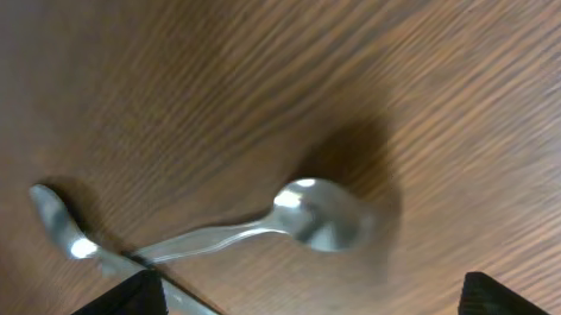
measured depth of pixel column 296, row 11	12.3 cm
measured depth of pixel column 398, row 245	13.0 cm
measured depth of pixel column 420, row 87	11.4 cm
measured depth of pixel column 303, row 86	12.9 cm
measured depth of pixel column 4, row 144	19.8 cm
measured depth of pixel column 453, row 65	10.8 cm
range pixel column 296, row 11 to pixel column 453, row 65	5.2 cm
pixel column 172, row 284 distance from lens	17.8 cm
